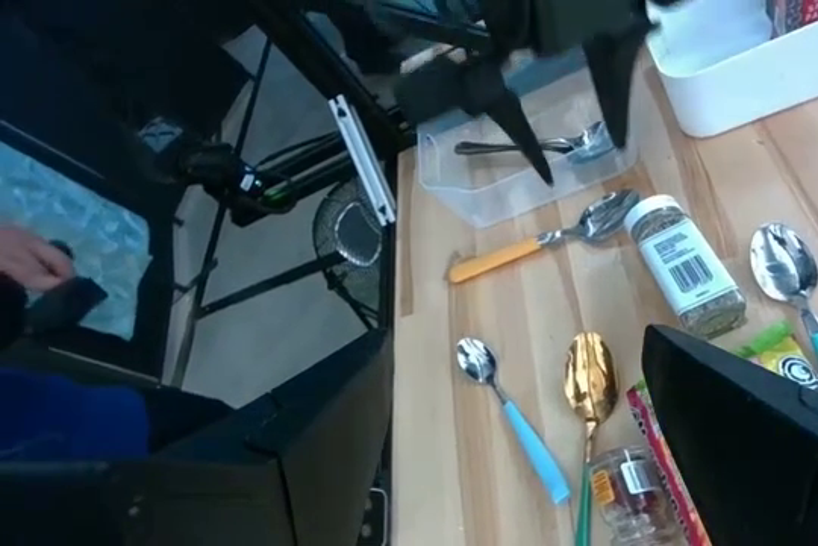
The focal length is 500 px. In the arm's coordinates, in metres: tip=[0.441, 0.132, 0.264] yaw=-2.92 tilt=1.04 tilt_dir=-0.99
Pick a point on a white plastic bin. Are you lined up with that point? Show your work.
White plastic bin: pixel (738, 75)
Where the gripper would land, going straight down: (720, 504)
Gap right in the image ≈ 0.091 m
Gap up in the image ≈ 0.284 m
Image right, in the arm's axes = (cos(yaw), sin(yaw)) = (cos(-2.92), sin(-2.92)) = (-0.976, -0.220)
Image up, in the arm's axes = (-sin(yaw), cos(yaw)) = (0.220, -0.976)
Move = gap right * image right + gap up * image up = 0.091 * (-0.976, -0.220) + 0.284 * (0.220, -0.976) = (-0.026, -0.297) m
Goal = tip + move = (0.441, 0.132) + (-0.026, -0.297) = (0.415, -0.165) m
Distance to move = sqrt((-0.026)^2 + (-0.297)^2) = 0.298 m
Lined up (within 0.02 m)? 0.298 >= 0.02, so no
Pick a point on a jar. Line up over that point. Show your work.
Jar: pixel (702, 293)
Where the gripper would land, going straight down: (720, 504)
Gap right in the image ≈ 0.023 m (measured parallel to the ground, though from here the point appears left of the landing spot)
Gap up in the image ≈ 0.121 m
Image right, in the arm's axes = (cos(yaw), sin(yaw)) = (cos(-2.92), sin(-2.92)) = (-0.976, -0.220)
Image up, in the arm's axes = (-sin(yaw), cos(yaw)) = (0.220, -0.976)
Move = gap right * image right + gap up * image up = 0.023 * (-0.976, -0.220) + 0.121 * (0.220, -0.976) = (0.004, -0.123) m
Goal = tip + move = (0.441, 0.132) + (0.004, -0.123) = (0.445, 0.009) m
Distance to move = sqrt(0.004^2 + (-0.123)^2) = 0.123 m
Already lined up (within 0.02 m)? 0.123 >= 0.02, so no
